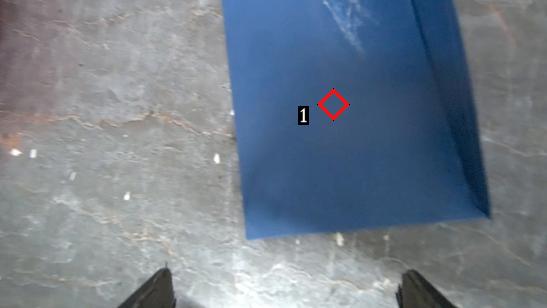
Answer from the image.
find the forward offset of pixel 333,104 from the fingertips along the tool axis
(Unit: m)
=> 0.056
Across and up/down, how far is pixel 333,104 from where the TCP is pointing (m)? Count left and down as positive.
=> (-0.024, -0.044)
